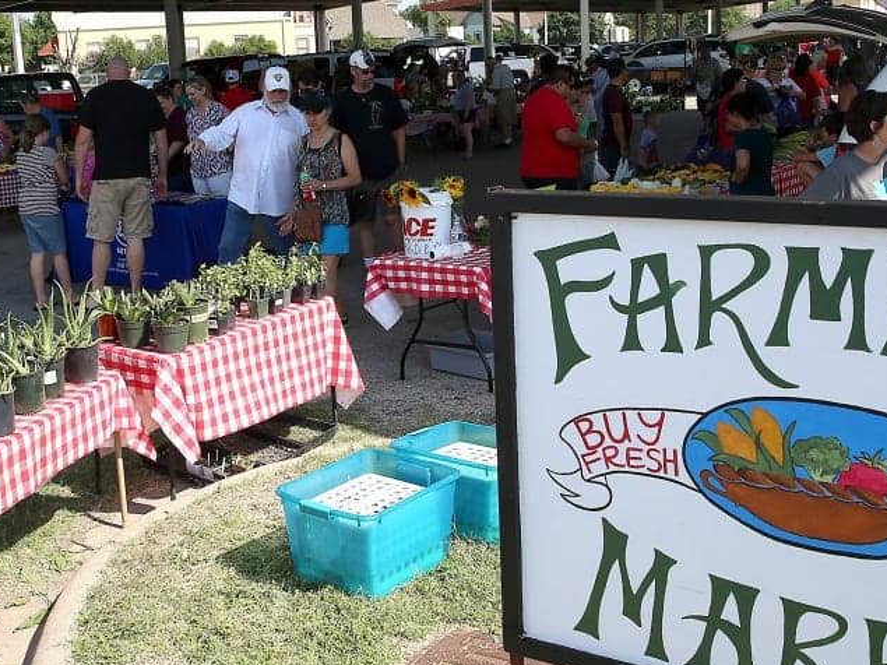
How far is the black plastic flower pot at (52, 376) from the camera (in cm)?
468.0
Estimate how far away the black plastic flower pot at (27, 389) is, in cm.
450.0
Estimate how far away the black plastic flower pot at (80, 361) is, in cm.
487.5
